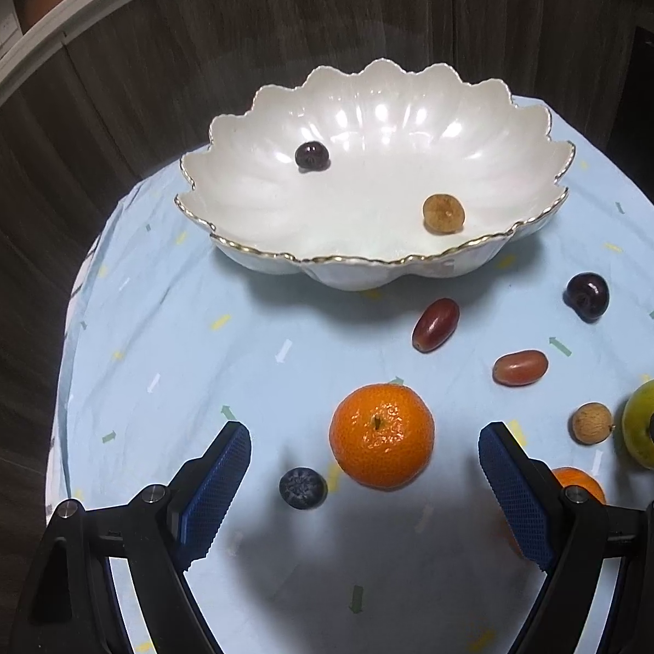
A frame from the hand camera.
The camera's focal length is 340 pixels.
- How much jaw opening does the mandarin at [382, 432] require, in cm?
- 5 centimeters
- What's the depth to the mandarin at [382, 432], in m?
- 0.13 meters
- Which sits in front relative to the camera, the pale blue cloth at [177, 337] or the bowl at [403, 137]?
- the pale blue cloth
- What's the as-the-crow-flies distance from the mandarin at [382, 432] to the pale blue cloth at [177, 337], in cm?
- 16 centimeters
